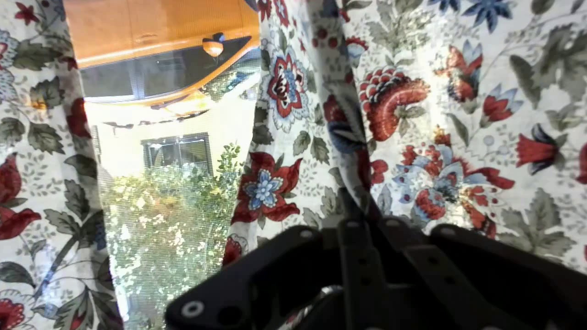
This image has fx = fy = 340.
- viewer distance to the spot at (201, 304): 8.6 cm.
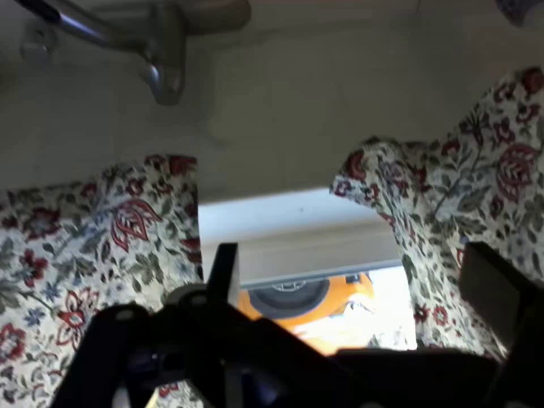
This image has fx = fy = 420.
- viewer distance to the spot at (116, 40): 51.6 cm.
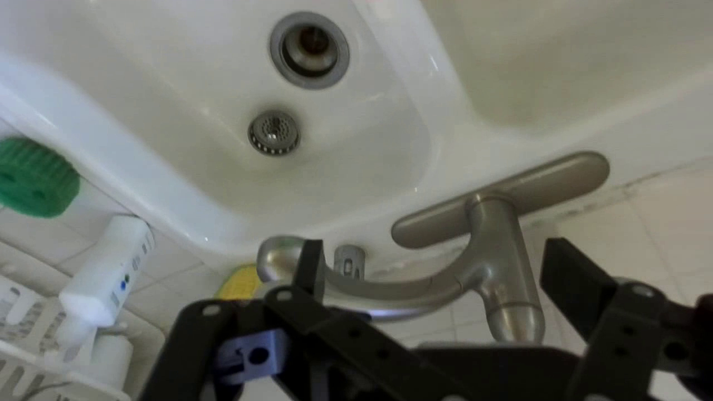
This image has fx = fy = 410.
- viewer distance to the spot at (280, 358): 11.6 cm.
